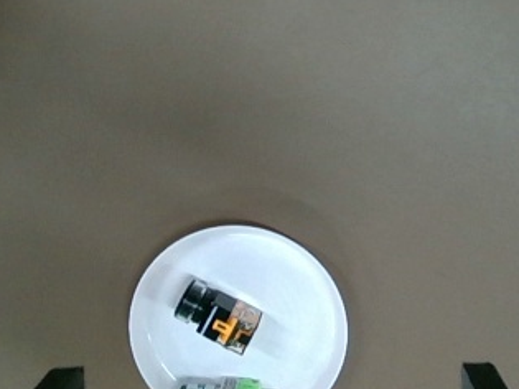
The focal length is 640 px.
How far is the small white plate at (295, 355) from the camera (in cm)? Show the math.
True size ≈ 18.4 cm
Edges: (132, 302), (344, 347)
Size in the image = √((344 - 132)² + (347 - 302)²) = 217 px
Depth = focal length × true size / size in the image = 640 × 18.4 / 217 = 54.3 cm
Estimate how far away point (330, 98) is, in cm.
52.4
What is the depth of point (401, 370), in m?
0.553
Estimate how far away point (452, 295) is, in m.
0.543
